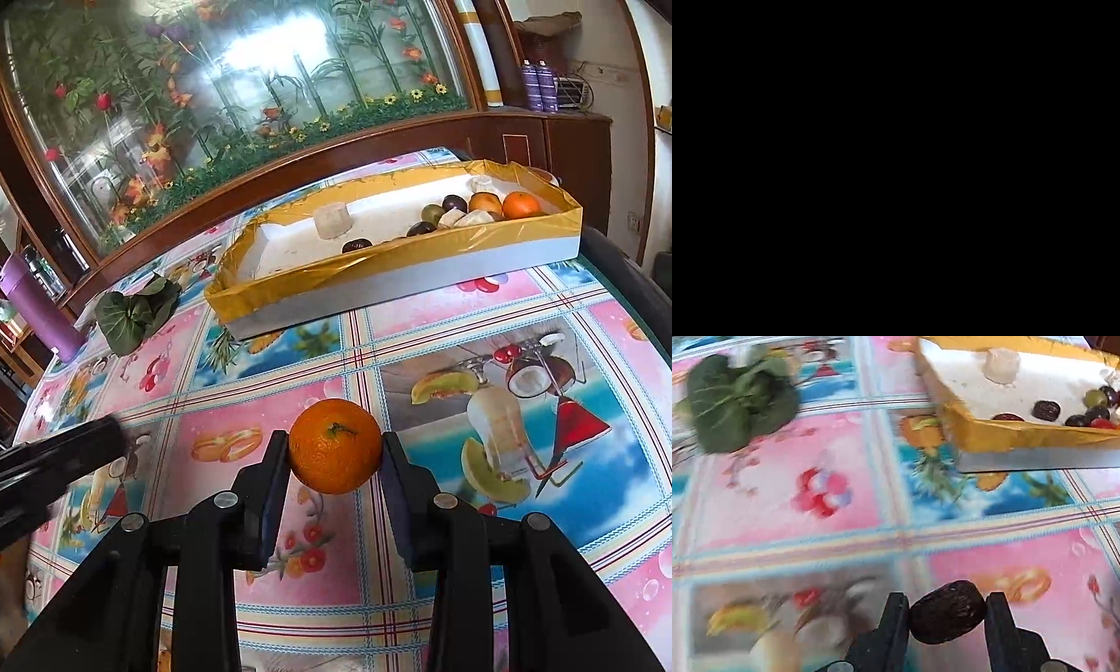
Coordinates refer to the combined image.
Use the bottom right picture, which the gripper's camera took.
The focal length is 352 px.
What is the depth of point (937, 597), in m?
0.118
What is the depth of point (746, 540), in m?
0.189
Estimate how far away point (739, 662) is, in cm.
14.4
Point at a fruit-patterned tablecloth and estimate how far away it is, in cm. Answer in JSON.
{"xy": [835, 492], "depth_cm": 22.4}
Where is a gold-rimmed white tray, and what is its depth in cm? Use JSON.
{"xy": [1064, 444], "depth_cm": 24.3}
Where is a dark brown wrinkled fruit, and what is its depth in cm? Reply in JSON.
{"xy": [949, 612], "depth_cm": 11.2}
